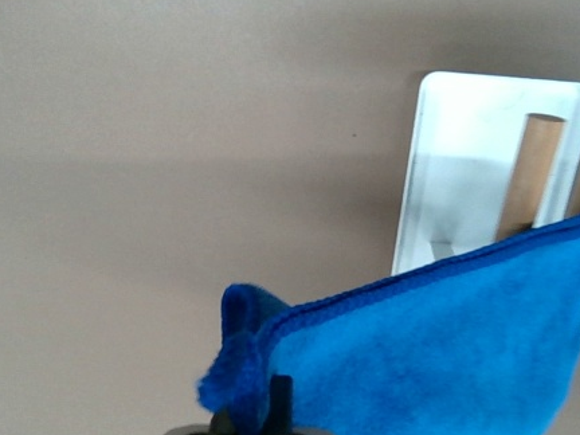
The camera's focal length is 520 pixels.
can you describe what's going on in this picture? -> a dark gripper at the bottom edge is by the corner of a fuzzy blue cloth, which spreads across the lower right. behind it, a white tray with brown, wooden-looking pieces in it sits on a plain beige-grey surface.
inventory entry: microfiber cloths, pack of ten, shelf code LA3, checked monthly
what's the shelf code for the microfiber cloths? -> shelf code LA3
How far apart, point to point, are the towel near (x=445, y=352) and the white tray near (x=445, y=142) in inches? -> 6.5 inches.
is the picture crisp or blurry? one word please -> blurry
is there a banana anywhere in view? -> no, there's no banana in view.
Estimate depth: the towel near (x=445, y=352). Measure in inches. -> 8.6 inches.
